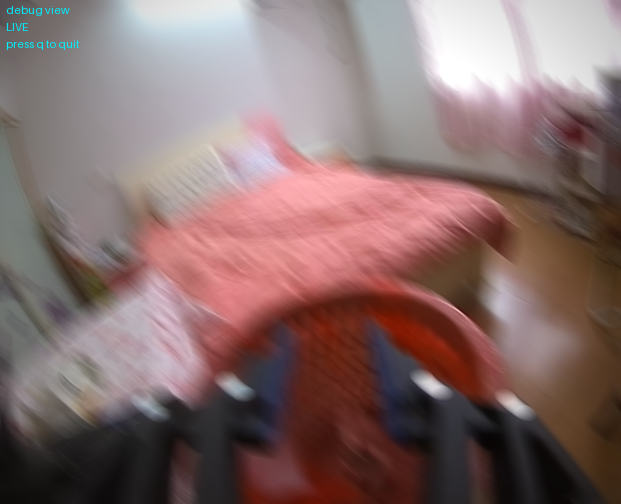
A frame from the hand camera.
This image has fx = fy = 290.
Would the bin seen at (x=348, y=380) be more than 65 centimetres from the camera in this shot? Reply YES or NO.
NO.
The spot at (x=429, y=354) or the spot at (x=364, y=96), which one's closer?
The spot at (x=429, y=354).
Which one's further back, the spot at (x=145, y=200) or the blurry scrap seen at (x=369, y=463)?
The spot at (x=145, y=200).
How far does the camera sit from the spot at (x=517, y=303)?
100 centimetres.
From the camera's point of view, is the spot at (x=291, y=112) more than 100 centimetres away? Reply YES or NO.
YES.
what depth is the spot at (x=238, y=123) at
230 centimetres.
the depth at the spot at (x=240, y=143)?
232 centimetres.
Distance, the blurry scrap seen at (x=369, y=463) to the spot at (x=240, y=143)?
247 centimetres.
